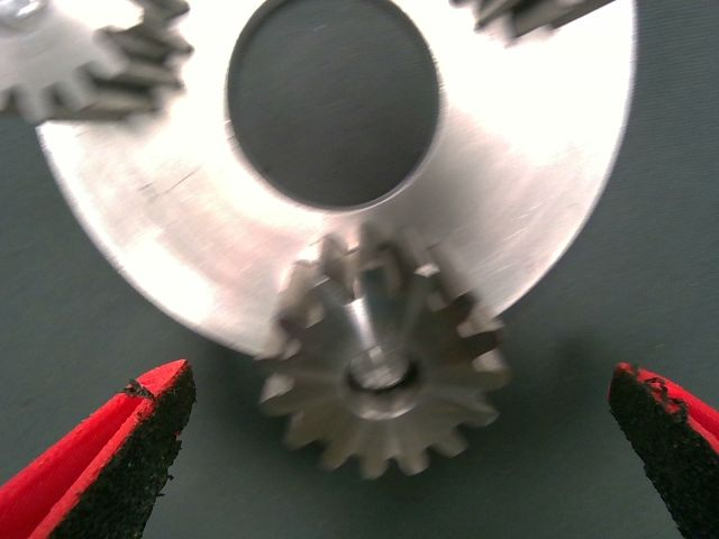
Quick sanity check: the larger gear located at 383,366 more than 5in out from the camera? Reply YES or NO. NO
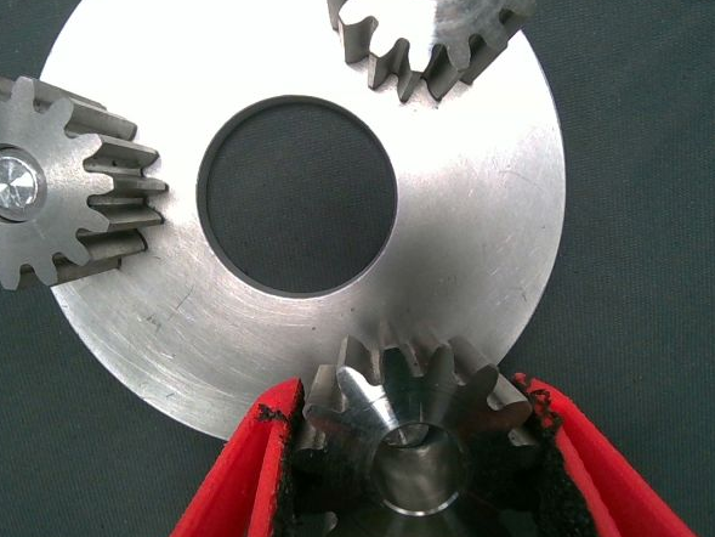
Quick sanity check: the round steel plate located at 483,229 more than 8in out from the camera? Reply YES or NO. NO
